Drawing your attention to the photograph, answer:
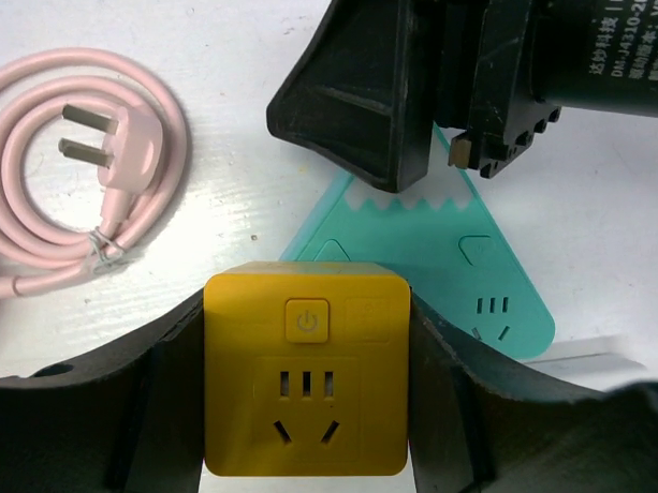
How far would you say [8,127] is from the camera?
0.653 feet

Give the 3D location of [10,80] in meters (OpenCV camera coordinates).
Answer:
(-0.154, -0.080, 0.201)

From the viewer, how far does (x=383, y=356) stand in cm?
11.5

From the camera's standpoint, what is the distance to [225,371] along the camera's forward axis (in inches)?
4.45

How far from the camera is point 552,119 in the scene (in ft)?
0.542

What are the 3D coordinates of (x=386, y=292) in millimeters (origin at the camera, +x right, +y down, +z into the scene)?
(16, 13, 117)

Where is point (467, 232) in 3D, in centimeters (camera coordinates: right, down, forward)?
(6.3, -0.7, 19.0)

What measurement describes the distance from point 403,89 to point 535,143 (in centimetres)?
15.5

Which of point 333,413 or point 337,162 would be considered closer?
point 333,413

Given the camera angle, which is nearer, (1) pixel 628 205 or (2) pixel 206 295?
(2) pixel 206 295

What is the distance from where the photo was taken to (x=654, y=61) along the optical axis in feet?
0.327

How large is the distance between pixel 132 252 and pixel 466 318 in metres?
0.164

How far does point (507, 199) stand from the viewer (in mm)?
232

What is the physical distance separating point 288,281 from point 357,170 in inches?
1.89

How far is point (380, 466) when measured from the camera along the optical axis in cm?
11.2

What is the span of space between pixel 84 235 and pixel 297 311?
13.8cm

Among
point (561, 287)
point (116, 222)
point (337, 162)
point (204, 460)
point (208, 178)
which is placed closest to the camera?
point (204, 460)

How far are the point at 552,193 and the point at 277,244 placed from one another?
0.156 meters

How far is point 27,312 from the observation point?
0.204 metres

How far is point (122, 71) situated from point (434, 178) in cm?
16.0

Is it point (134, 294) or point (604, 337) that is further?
point (604, 337)

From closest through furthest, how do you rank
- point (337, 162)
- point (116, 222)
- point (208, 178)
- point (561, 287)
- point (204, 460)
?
1. point (204, 460)
2. point (337, 162)
3. point (116, 222)
4. point (208, 178)
5. point (561, 287)

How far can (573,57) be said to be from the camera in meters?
0.109
